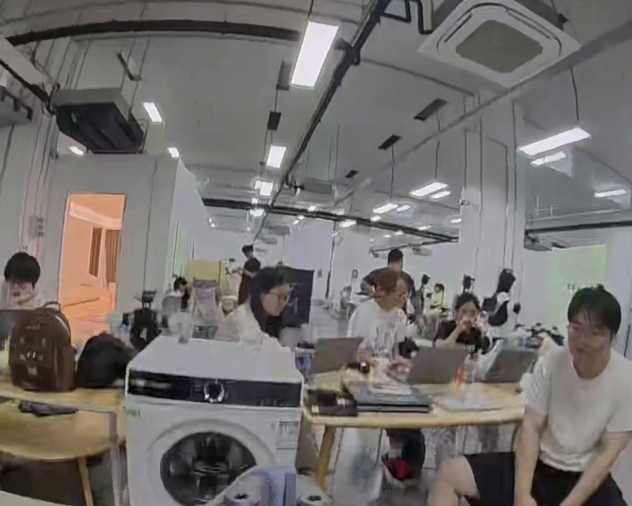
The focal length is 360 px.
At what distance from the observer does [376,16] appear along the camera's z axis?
2.896m

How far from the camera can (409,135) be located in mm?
8036

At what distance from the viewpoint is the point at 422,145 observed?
7.309 m

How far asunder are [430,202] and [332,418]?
290.88 inches

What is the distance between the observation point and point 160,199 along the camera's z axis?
5.684m

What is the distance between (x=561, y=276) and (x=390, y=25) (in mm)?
4235

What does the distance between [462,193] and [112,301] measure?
21.632 feet

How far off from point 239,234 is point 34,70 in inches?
208.54

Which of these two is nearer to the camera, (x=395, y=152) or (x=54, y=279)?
(x=54, y=279)

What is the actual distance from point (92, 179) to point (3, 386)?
5.519 metres

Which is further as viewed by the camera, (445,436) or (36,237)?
(36,237)

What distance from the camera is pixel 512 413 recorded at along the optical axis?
1248mm

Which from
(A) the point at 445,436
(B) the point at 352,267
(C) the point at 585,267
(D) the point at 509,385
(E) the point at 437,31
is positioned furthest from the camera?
(B) the point at 352,267

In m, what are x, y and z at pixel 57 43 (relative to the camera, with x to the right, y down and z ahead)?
(-3.928, -3.657, 4.244)

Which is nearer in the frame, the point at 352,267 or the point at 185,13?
the point at 185,13

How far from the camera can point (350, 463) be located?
82.36 inches

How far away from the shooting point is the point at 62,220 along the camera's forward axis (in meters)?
5.090

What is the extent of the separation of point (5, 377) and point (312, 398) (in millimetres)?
1143

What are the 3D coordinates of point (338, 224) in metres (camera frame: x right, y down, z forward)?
(0.498, -0.643, 7.974)

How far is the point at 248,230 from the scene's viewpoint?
309.01 inches

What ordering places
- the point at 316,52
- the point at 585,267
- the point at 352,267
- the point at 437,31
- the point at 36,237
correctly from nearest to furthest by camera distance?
the point at 437,31 → the point at 316,52 → the point at 585,267 → the point at 36,237 → the point at 352,267

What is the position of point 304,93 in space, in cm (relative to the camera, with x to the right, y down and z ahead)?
(-15.5, -318.6, 679.5)

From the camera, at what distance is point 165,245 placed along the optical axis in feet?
18.641
